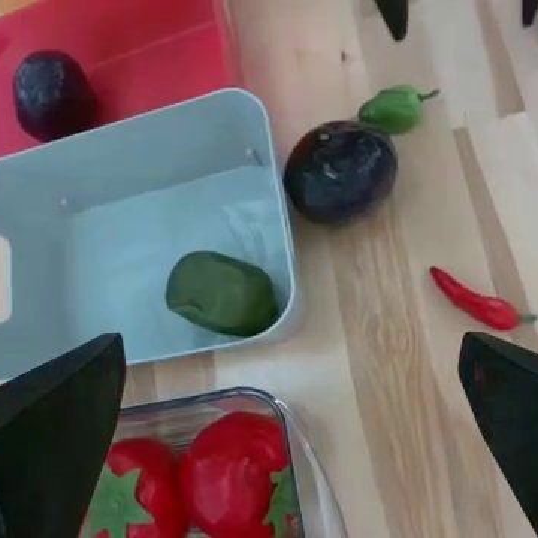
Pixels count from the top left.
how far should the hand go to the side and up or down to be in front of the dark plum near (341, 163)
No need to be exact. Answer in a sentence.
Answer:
Jog 40 millimetres to the right and 22 millimetres up.
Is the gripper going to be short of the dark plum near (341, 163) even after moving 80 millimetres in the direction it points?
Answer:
yes
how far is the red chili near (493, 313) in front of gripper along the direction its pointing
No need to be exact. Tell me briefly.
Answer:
Looks like 148 millimetres.
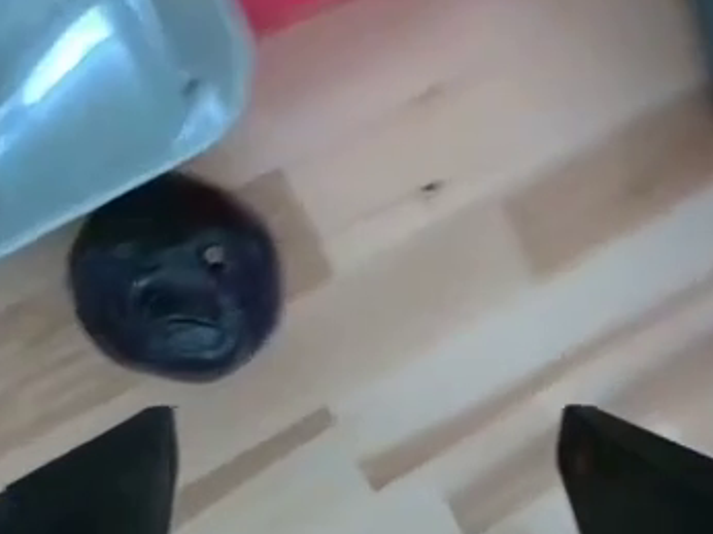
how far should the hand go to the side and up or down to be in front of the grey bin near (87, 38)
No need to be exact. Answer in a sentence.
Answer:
Jog 84 millimetres to the left and 70 millimetres up.
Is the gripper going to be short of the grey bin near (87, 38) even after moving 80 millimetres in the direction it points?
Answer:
yes
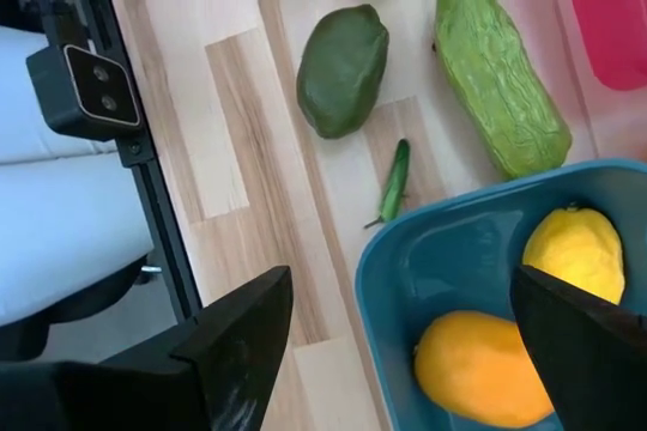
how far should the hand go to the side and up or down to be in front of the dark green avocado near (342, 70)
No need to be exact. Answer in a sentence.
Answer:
Jog 24 millimetres to the left and 57 millimetres up.
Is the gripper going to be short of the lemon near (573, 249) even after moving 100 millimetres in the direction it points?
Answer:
no
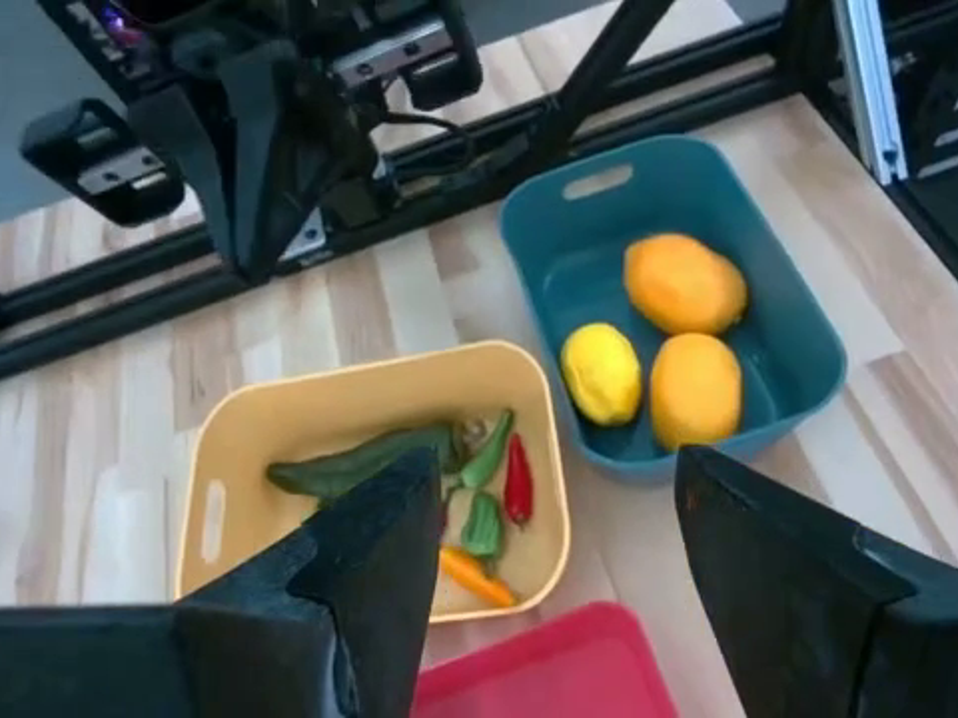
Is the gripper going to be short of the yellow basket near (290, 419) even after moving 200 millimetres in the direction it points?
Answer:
yes
